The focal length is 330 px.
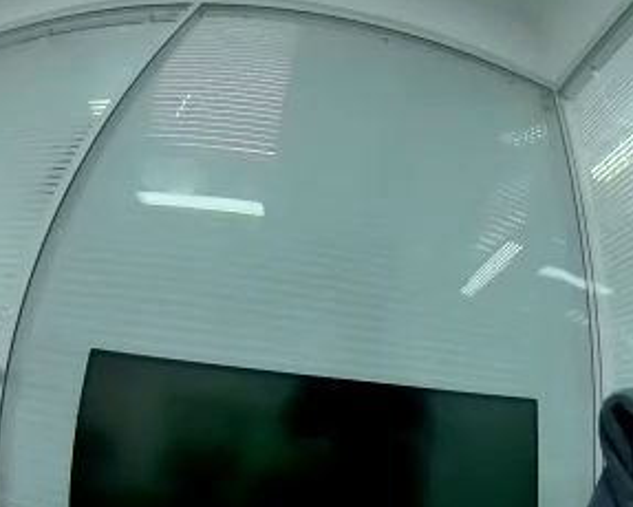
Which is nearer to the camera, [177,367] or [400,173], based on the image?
[177,367]

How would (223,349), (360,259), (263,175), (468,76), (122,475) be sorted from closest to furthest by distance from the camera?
(122,475) < (223,349) < (360,259) < (263,175) < (468,76)

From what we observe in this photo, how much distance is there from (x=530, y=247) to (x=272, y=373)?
687mm

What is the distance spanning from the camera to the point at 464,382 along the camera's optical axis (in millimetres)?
569

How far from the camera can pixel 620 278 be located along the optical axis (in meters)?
0.605

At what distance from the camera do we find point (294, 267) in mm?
681

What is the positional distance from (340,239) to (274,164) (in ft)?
0.786

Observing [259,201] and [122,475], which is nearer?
[122,475]

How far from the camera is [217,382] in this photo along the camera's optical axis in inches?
15.39

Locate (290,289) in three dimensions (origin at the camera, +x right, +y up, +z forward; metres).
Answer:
(-0.051, -0.067, 0.658)

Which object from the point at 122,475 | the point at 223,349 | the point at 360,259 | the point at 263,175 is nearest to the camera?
the point at 122,475

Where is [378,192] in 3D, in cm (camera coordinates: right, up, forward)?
(13.3, 13.9, 77.5)

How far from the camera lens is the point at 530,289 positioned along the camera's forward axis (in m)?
0.674

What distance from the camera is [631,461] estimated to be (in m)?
0.086

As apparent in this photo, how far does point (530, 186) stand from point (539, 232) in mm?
155

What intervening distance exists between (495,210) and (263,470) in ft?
2.505

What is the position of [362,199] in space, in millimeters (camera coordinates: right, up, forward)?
(98, 121, 765)

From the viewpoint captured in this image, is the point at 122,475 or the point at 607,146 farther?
the point at 607,146

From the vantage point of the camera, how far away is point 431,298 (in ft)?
2.146

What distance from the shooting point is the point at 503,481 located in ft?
1.061

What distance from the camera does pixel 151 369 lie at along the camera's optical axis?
0.397m

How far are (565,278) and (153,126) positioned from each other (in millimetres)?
1084

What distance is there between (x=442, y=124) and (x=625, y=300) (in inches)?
26.39
